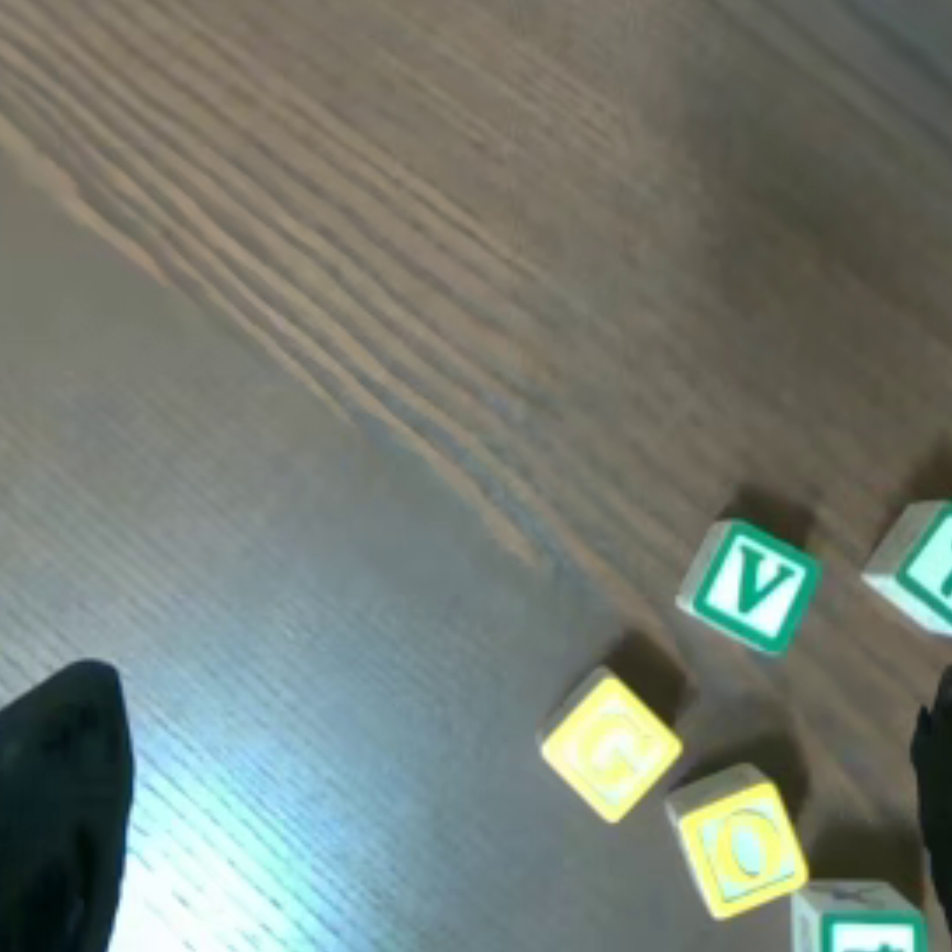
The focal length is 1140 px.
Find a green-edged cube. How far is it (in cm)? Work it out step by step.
Pixel: (754, 579)
Opposite edges: (695, 557), (804, 612)
Size in the image = √((804 − 695)² + (612 − 557)²) = 122 px
Real size ≈ 3.5 cm
Depth = focal length × real size / size in the image = 1140 × 3.5 / 122 = 32.7 cm
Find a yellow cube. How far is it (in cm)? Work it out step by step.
Pixel: (614, 747)
Opposite edges: (565, 701), (649, 785)
Size in the image = √((649 − 565)² + (785 − 701)²) = 119 px
Real size ≈ 3.4 cm
Depth = focal length × real size / size in the image = 1140 × 3.4 / 119 = 32.6 cm
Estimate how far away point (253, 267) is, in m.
0.381
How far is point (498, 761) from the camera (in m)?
0.352
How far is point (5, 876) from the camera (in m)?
0.075
